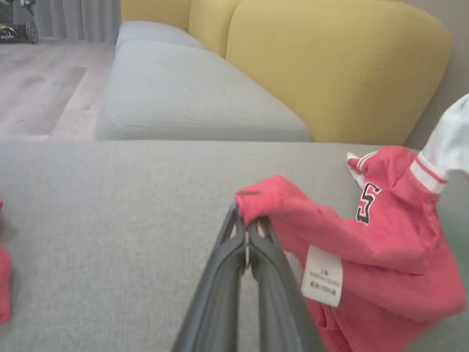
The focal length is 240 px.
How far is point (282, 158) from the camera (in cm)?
39.2
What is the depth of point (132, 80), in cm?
67.0
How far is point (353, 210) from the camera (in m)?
0.31
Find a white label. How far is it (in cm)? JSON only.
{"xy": [322, 275], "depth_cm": 11.9}
